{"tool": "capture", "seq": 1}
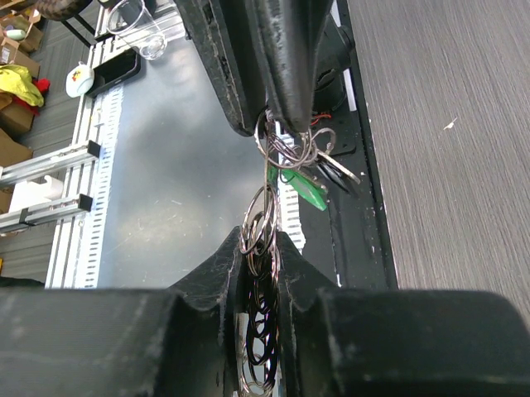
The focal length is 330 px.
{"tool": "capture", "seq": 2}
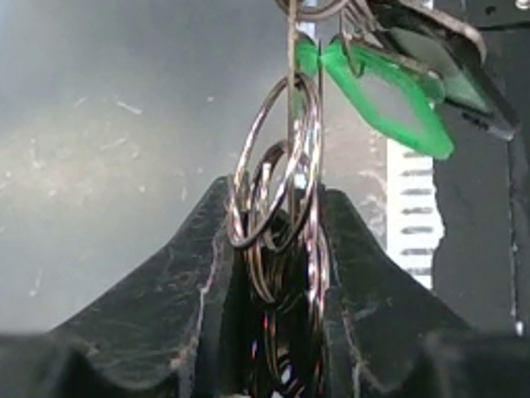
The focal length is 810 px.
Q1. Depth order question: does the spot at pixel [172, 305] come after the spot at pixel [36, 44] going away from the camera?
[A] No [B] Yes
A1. A

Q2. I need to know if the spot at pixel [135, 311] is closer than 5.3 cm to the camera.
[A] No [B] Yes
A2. A

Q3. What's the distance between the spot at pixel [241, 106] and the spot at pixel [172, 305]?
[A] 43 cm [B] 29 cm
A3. A

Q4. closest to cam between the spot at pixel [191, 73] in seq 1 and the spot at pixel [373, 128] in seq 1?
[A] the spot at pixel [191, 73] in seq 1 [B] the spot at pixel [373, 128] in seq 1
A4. B

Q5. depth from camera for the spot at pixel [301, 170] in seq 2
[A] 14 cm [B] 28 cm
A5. A

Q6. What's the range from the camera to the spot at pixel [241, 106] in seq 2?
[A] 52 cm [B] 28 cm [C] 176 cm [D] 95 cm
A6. A

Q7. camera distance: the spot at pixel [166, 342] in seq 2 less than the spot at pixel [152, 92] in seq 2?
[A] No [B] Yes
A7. B

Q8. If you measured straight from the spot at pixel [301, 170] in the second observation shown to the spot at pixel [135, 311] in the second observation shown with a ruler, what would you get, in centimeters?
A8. 5 cm

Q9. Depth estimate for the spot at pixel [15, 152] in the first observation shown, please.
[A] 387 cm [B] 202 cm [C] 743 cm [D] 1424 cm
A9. B

